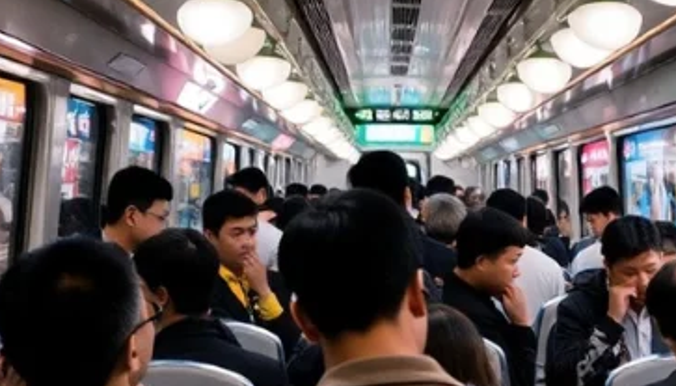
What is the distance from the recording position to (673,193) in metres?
6.84

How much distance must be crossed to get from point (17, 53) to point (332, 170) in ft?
58.6

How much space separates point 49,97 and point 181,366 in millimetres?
3045

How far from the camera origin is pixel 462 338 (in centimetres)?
218

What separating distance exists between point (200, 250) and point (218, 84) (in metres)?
5.74

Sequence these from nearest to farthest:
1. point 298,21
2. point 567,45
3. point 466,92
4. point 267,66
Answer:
1. point 567,45
2. point 267,66
3. point 298,21
4. point 466,92

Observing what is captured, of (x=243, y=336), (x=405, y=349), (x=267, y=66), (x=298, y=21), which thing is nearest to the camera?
(x=405, y=349)

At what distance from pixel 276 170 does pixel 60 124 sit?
408 inches

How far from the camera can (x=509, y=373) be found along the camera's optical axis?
117 inches

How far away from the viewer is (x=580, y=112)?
9.14 m

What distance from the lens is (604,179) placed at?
30.0 feet

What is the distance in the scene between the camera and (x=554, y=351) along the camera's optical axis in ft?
10.2

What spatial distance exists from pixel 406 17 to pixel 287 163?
1017 cm

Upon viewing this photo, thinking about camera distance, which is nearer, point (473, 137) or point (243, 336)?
point (243, 336)

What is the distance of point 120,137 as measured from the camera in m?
6.28

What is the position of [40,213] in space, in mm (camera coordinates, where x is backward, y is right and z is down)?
(-5001, -1742, 114)

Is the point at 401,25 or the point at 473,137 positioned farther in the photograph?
the point at 473,137

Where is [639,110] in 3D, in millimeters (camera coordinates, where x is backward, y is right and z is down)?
(-6994, 2781, -752)

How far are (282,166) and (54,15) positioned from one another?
11.6m

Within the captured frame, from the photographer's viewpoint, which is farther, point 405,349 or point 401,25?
point 401,25

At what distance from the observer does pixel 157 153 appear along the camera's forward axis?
25.3 feet

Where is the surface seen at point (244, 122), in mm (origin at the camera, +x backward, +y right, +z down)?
(-10446, -1175, -919)

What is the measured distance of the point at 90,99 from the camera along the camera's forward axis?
584 cm
